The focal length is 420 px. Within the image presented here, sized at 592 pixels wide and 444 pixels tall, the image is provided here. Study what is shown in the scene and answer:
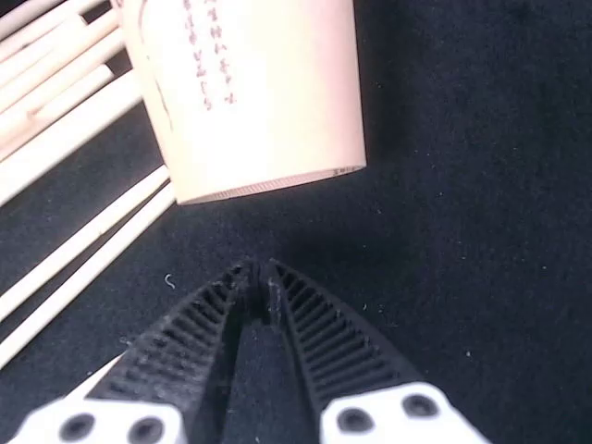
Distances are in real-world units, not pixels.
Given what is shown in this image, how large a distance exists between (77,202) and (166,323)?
7.7cm

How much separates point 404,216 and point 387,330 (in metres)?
0.041

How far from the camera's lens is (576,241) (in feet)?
0.492

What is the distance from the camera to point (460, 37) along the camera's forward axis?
0.158 m

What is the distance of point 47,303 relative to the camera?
5.78 inches

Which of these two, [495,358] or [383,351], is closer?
[383,351]

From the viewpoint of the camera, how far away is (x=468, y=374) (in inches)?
5.76

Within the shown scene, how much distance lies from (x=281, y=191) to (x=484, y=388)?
0.325 ft

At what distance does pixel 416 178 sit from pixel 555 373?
8.3 cm

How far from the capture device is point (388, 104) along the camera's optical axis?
0.156m

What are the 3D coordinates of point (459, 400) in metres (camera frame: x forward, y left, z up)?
(0.145, -0.053, -0.062)

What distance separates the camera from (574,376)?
0.146 m

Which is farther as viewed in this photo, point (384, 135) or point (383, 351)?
point (384, 135)

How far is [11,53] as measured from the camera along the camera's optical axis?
0.157m

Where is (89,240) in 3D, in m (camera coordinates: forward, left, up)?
(0.148, 0.077, -0.006)

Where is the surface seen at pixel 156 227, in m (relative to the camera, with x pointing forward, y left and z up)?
(0.152, 0.054, -0.002)

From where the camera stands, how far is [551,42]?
0.518 ft

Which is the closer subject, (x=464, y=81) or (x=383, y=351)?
(x=383, y=351)

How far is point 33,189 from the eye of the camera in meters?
0.153

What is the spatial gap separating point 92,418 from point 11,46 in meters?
0.148

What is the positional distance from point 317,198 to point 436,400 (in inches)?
3.42
